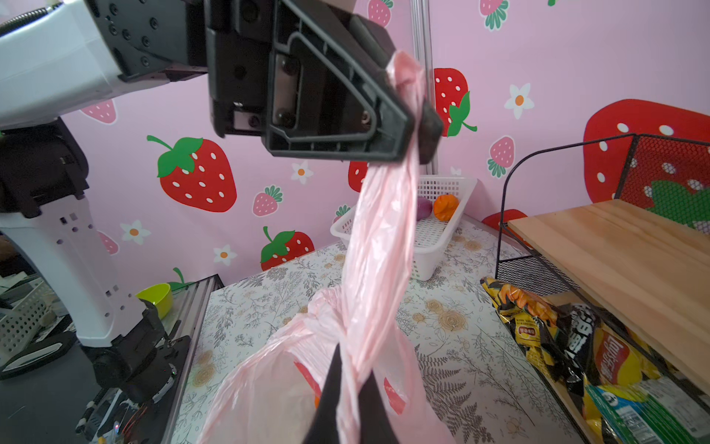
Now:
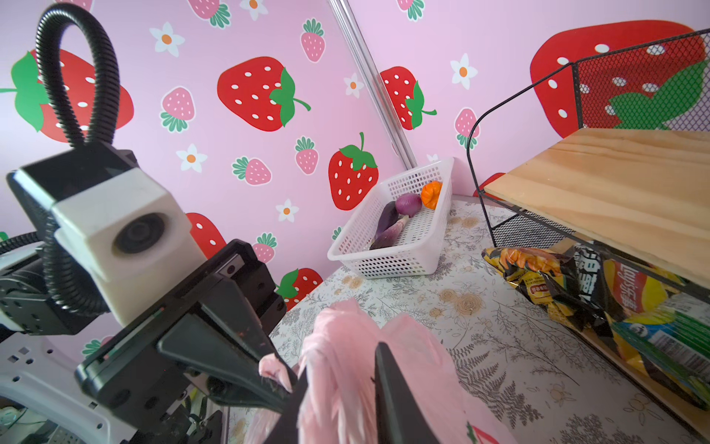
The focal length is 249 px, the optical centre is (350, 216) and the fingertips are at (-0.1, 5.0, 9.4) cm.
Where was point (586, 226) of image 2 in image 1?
[602, 295]
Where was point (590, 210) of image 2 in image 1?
[610, 281]
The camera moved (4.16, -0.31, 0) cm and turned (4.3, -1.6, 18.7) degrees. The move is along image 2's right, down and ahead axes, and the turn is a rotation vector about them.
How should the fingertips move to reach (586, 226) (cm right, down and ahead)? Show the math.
In image 1: (602, 295)
Lens distortion: small
Without the rotation = (602, 295) rotated by (-4.3, 1.6, -18.7) degrees = (636, 227)
Parallax in x = 636 − 586 = 50 px
Pixels from centre = 636 − 350 = 286 px
Depth = (focal length × move right − pixels from centre × move ahead) / parallax = (249 × 4.16 − 286 × 0) / 50 = (1035.84 − 0) / 50 = 1035.84 / 50 = 20.7 cm
Right of the camera = (x − centre x) × depth / focal length = (586 − 350) × 20.7 / 249 = 19.6 cm
Down from the camera = (y − centre y) × depth / focal length = (226 − 216) × 20.7 / 249 = 0.8 cm
From the fingertips = (right, down, depth) − fingertips = (19.6, 0.8, 20.7) − (-0.1, 5.0, 9.4) = (19.7, -4.2, 11.3) cm
Would closing now pinch that exact spot? no
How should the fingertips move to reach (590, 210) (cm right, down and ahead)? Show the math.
In image 1: (610, 281)
Lens distortion: small
Without the rotation = (610, 281) rotated by (-4.3, 1.6, -18.7) degrees = (638, 211)
Parallax in x = 638 − 590 = 48 px
Pixels from centre = 638 − 350 = 288 px
Depth = (focal length × move right − pixels from centre × move ahead) / parallax = (249 × 4.16 − 288 × 0) / 48 = (1035.84 − 0) / 48 = 1035.84 / 48 = 21.6 cm
Right of the camera = (x − centre x) × depth / focal length = (590 − 350) × 21.6 / 249 = 20.8 cm
Down from the camera = (y − centre y) × depth / focal length = (210 − 216) × 21.6 / 249 = -0.5 cm
From the fingertips = (right, down, depth) − fingertips = (20.8, -0.5, 21.6) − (-0.1, 5.0, 9.4) = (20.9, -5.5, 12.2) cm
Would closing now pinch that exact spot? no
